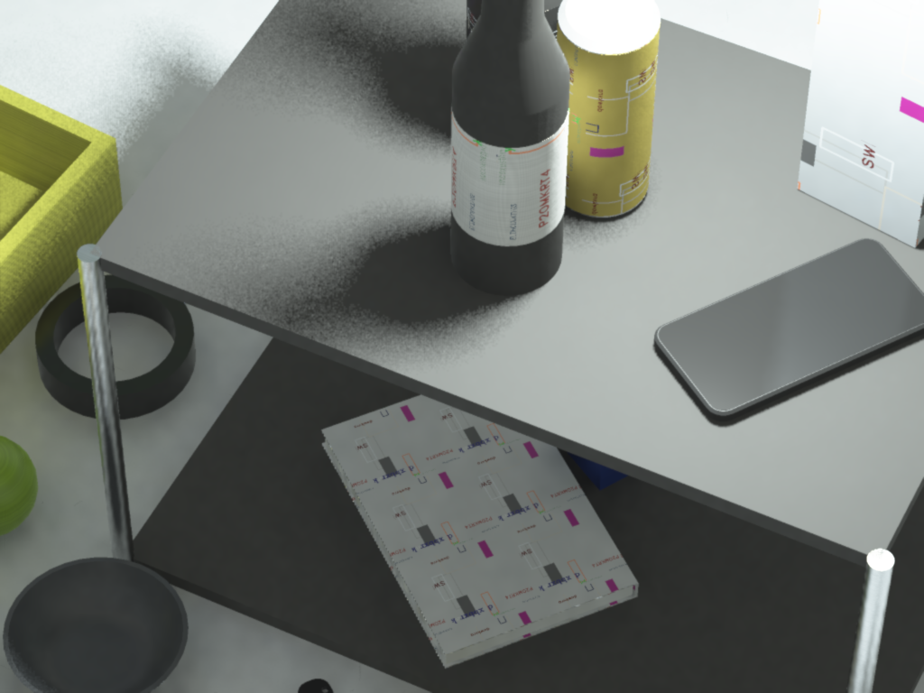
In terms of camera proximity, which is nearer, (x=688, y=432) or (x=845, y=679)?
(x=688, y=432)

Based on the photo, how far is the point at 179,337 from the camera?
7.195 ft

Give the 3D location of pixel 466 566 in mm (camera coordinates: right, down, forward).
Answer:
(2, 130, 2080)

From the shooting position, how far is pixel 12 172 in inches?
90.71

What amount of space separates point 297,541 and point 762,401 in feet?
1.285

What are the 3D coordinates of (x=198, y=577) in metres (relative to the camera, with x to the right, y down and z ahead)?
(-0.157, 0.137, 2.092)

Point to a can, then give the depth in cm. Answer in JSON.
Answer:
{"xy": [609, 101], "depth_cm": 183.7}

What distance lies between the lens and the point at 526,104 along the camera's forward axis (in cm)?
176.7

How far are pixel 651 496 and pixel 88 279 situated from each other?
41.3 centimetres

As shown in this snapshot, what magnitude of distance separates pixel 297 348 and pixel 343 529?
144mm

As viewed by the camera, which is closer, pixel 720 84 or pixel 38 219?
pixel 720 84

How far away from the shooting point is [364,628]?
2069mm

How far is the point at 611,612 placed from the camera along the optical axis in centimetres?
207.7

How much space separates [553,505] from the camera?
2.109m

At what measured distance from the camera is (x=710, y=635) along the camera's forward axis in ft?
6.782

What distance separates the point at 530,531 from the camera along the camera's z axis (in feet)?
6.879

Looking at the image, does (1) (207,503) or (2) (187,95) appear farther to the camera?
(2) (187,95)

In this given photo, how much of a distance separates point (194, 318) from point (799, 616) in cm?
43.9
